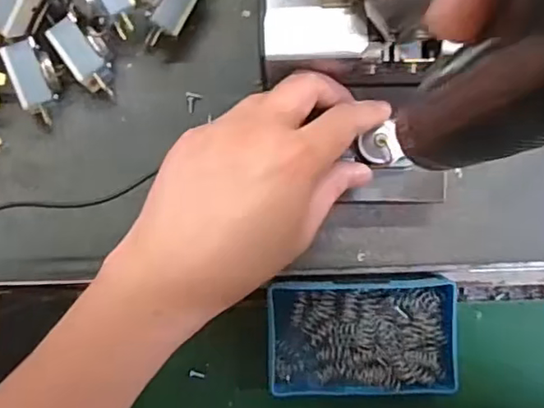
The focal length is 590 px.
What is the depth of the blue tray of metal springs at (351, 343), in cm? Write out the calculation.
Endpoints: (268, 340), (456, 334)
Actual size ≈ 12.0 cm
Size in the image = √((456 - 268)² + (340 - 334)²) = 188 px
Distance from the camera = focal length · actual size / size in the image = 590 · 12.0 / 188 = 37.7 cm
